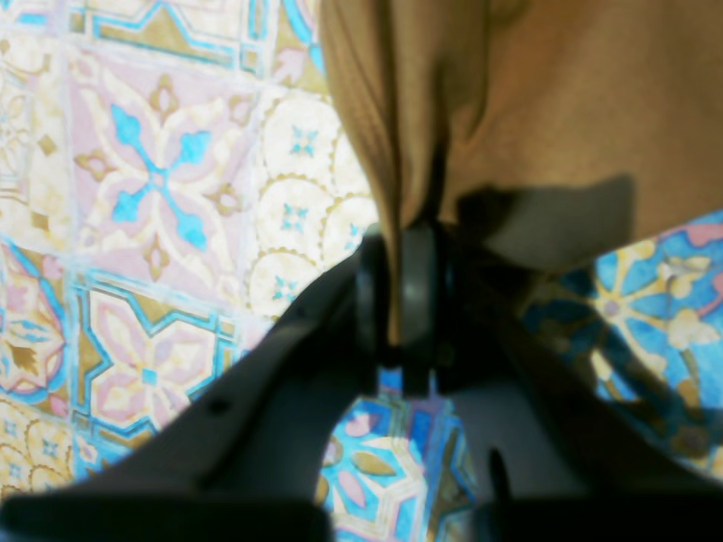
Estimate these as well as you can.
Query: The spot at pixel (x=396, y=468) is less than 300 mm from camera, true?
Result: yes
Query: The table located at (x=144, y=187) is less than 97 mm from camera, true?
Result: no
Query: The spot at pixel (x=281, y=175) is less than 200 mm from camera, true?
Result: yes
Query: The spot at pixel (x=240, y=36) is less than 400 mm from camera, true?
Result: yes
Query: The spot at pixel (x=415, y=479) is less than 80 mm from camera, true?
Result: no
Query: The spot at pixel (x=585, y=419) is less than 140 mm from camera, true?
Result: yes
